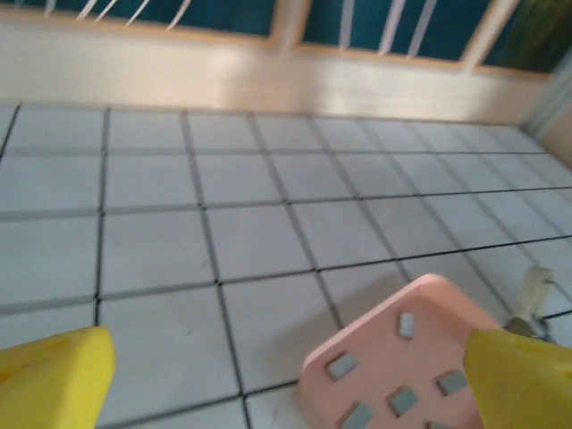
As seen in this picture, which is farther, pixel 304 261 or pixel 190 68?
pixel 190 68

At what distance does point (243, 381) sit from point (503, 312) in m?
0.288

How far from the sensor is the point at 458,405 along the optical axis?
0.289 m

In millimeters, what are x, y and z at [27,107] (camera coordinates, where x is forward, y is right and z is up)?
(443, -325, 138)

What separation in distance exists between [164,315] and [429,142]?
0.526 meters

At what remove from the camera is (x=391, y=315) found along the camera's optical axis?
336mm

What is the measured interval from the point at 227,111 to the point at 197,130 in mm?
74

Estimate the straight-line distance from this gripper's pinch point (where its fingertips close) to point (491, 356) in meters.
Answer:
0.049

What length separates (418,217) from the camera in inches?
18.05

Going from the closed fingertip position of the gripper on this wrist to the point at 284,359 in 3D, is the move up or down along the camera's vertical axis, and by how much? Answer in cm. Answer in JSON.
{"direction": "down", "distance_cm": 8.2}

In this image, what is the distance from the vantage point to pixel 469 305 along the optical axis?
1.041ft

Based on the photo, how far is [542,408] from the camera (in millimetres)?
67

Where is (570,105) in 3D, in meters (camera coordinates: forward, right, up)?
(0.711, 0.581, 0.224)

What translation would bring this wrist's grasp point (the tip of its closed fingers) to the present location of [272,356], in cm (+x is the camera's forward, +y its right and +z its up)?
(19.3, -1.1, -7.9)

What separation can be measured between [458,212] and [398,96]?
248mm

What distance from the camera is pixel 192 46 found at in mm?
460

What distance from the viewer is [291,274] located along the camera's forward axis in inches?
13.74

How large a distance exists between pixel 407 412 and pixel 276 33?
0.466 m

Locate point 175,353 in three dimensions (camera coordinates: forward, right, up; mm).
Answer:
(271, -84, -106)

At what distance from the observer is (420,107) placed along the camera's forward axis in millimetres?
656

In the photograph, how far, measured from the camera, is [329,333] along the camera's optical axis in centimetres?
31.3

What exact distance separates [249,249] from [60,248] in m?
0.171

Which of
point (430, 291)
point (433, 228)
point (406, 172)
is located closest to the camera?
point (430, 291)

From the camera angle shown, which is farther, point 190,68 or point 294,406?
point 190,68

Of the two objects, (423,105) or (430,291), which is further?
(423,105)

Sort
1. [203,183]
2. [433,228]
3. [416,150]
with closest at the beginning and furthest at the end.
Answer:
[203,183]
[433,228]
[416,150]

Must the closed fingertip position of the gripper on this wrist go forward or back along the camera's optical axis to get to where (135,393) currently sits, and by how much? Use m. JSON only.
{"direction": "forward", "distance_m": 0.152}
